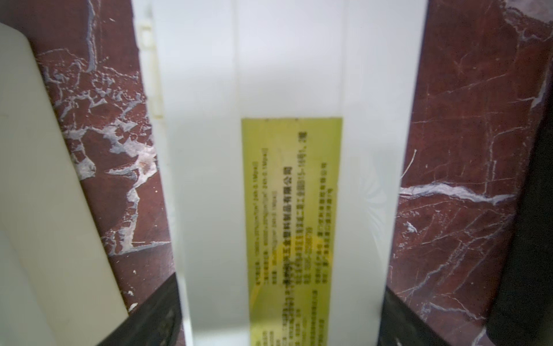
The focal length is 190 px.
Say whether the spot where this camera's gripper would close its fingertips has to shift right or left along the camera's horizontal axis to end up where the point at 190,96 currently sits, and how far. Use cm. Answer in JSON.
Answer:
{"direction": "left", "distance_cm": 2.3}

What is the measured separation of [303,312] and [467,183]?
0.21 m

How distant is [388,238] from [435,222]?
0.560 ft

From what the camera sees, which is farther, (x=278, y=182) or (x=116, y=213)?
(x=116, y=213)

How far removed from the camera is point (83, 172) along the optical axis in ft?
0.51

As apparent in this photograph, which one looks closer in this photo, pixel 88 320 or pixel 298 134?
pixel 298 134

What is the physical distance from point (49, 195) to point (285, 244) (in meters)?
0.17

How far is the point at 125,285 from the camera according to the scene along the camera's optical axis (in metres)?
0.18

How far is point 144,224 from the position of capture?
0.550 ft

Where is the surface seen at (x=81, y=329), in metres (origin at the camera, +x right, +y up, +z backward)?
(-0.135, -0.106, -0.138)

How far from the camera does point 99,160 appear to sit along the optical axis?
15.5cm

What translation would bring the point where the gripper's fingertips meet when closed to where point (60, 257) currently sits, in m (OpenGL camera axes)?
(-0.146, -0.005, -0.038)

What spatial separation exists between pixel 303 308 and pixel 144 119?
0.16 meters

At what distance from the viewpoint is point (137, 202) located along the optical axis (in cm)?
16.4

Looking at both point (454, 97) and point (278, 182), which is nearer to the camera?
point (278, 182)

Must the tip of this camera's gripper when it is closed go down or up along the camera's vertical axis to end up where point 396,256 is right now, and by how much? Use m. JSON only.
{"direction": "down", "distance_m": 0.029}

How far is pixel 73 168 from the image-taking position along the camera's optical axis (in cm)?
15.1

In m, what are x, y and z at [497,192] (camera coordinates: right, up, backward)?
(0.216, -0.020, -0.185)

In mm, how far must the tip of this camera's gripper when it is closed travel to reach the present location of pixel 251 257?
39

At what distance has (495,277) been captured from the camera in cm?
20.5

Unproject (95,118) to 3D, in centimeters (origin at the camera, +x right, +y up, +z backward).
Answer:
(-13.6, 3.7, -14.9)

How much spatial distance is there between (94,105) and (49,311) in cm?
13.0

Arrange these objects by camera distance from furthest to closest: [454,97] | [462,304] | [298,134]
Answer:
[462,304] → [454,97] → [298,134]

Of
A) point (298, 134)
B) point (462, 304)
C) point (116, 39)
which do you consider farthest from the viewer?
point (462, 304)

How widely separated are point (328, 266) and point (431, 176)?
170mm

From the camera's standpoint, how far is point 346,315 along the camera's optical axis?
72 mm

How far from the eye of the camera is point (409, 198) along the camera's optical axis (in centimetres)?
18.0
